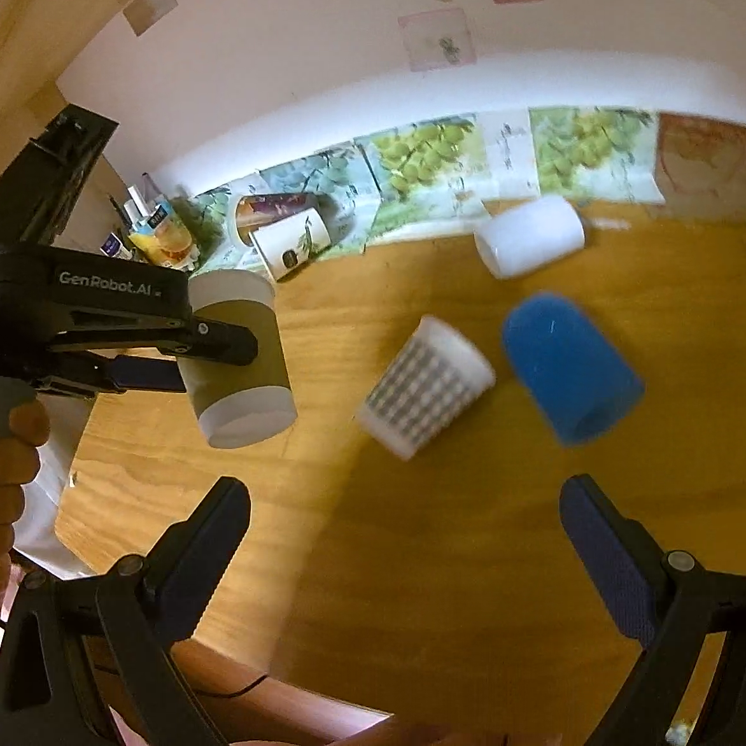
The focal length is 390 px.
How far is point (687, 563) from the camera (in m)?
0.063
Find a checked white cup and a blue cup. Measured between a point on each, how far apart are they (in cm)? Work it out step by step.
Checked white cup: pixel (426, 387), depth ≈ 26.0 cm
Blue cup: pixel (570, 365), depth ≈ 24.0 cm
Gap across the image ≈ 9.4 cm
Depth gap = 26.0 − 24.0 = 2.0 cm
Straight-line distance = √(gap across the image² + depth gap²) = √(9.4² + 2.0²) = 9.6 cm
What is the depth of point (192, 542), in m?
0.074
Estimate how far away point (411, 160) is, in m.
0.441
